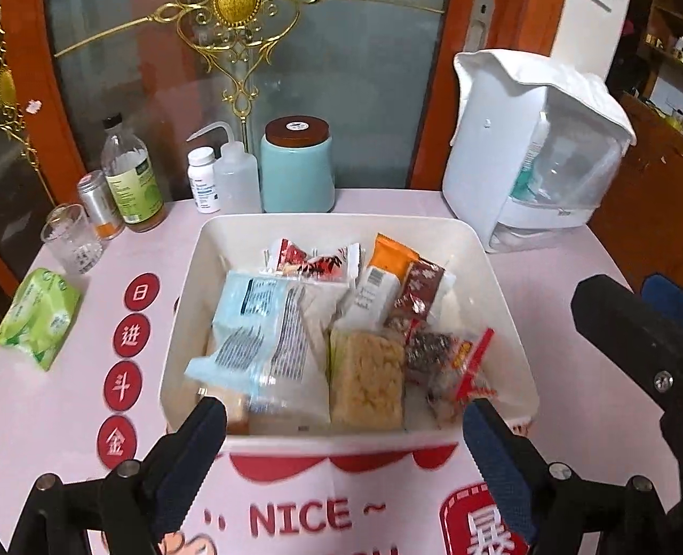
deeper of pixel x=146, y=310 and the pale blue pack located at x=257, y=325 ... pixel x=146, y=310
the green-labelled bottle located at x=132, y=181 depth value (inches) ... 15
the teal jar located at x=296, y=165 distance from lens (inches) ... 16
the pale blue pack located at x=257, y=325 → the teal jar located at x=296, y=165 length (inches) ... 9
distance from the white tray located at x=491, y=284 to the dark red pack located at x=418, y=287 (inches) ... 3
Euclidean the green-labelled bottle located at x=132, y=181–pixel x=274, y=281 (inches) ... 11
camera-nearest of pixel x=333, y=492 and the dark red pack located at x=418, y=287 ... pixel x=333, y=492
